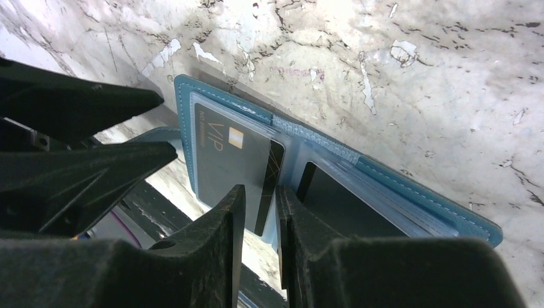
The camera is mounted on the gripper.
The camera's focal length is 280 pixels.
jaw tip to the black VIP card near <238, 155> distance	2.2 centimeters
